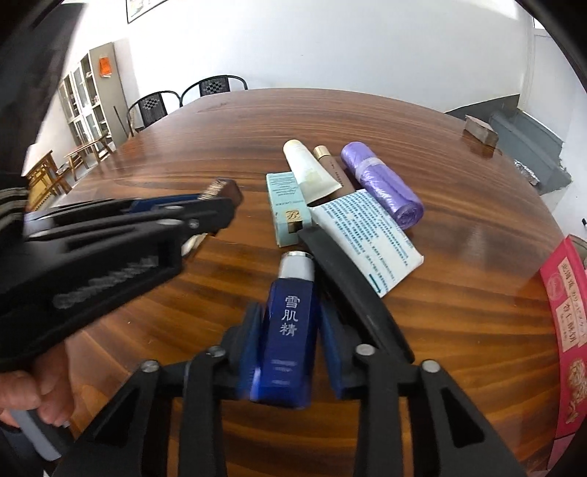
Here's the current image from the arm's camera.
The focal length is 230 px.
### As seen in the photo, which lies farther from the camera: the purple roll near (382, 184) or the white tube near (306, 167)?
white tube

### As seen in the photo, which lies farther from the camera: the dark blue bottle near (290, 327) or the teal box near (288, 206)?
teal box

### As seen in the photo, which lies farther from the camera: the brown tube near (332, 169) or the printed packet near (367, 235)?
brown tube

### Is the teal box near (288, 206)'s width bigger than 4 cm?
No.

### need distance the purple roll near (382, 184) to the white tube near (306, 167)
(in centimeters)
7

